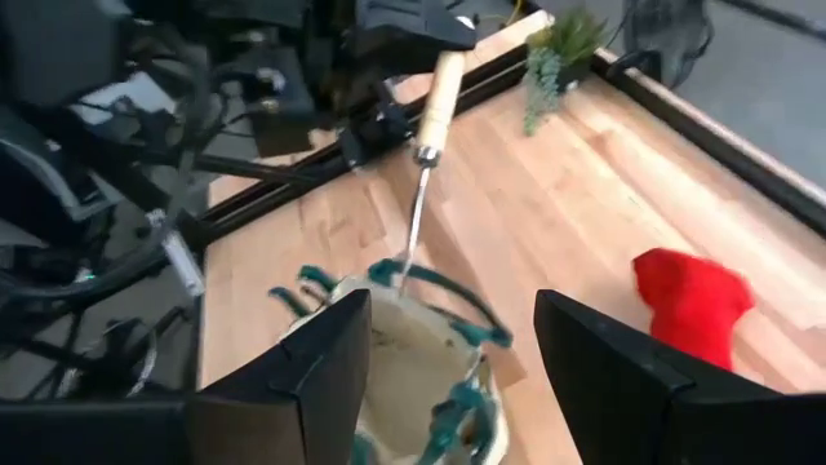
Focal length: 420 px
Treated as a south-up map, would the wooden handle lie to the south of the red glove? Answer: Yes.
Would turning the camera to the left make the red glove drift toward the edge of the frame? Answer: Yes.
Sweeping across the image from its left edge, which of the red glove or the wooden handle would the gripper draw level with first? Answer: The wooden handle.
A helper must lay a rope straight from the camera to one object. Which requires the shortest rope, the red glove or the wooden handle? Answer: The wooden handle.
